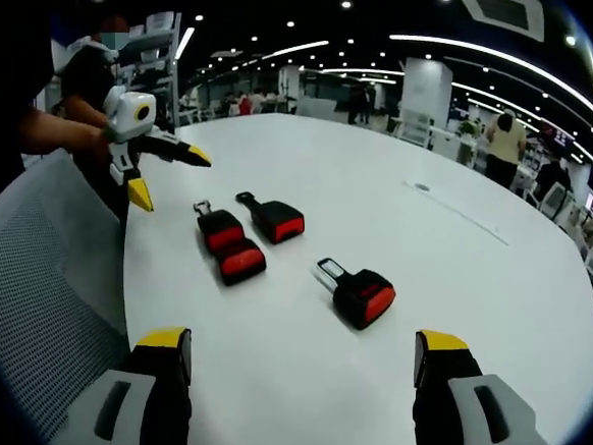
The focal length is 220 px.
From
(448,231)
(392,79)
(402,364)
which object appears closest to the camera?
(402,364)

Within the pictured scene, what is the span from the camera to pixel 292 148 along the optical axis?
2.274 feet

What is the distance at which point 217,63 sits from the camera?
16.500 feet

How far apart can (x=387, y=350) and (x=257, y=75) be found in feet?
23.479

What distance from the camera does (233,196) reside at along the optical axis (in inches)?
15.65

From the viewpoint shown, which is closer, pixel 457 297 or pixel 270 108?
pixel 457 297

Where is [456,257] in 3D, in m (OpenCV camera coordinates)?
(0.255, 0.053, 0.272)

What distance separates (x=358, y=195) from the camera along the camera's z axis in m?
0.416

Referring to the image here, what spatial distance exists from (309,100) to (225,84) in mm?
5496

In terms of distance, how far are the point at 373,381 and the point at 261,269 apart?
16.5cm

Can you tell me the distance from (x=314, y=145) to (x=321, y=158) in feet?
0.524

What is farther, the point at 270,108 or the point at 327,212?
the point at 270,108

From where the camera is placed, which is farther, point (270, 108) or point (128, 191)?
point (270, 108)

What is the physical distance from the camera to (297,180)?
0.461 m

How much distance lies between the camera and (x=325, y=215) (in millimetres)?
350

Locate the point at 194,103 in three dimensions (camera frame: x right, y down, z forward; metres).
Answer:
(-2.957, -3.487, 5.084)

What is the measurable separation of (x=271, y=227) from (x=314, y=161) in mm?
364

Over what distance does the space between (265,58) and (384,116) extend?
4.008m

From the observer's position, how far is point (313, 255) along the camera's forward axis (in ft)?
0.888

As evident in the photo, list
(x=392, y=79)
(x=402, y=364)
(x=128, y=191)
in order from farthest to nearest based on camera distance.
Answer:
(x=392, y=79) → (x=128, y=191) → (x=402, y=364)

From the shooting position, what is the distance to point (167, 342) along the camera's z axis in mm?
82

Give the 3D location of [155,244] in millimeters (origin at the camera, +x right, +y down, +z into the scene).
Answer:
(-210, 32, 271)

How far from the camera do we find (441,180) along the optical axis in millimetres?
548
